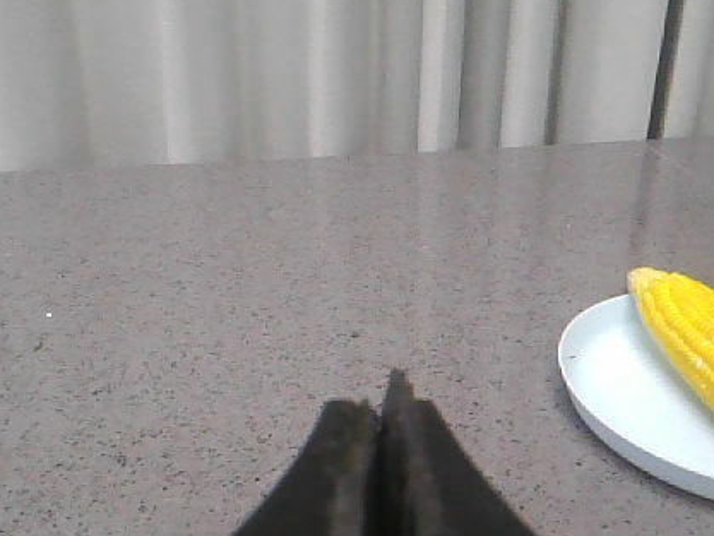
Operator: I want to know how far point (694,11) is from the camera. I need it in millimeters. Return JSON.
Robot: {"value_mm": 815}
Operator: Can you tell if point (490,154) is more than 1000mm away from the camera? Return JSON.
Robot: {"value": false}
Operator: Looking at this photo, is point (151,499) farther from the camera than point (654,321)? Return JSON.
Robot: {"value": false}
